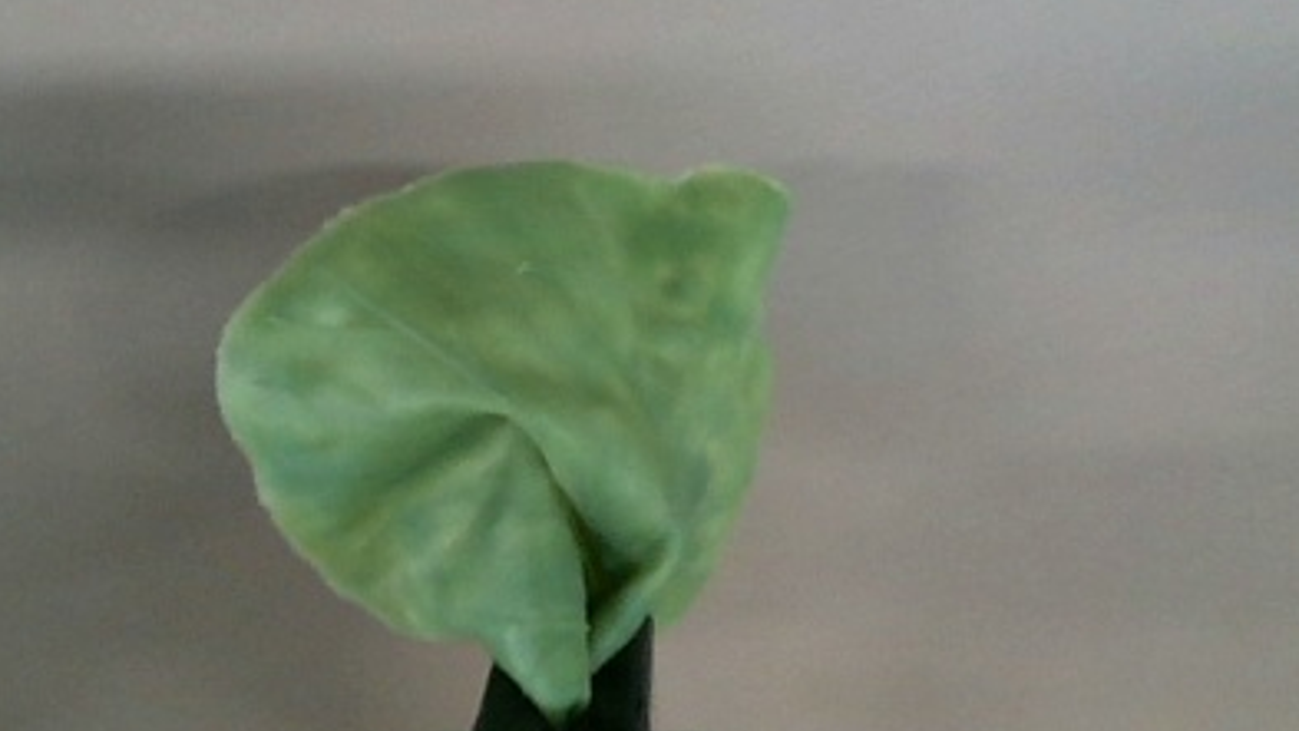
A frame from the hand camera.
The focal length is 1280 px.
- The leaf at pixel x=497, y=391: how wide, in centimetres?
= 6.4
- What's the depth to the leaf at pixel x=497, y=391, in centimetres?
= 14.4
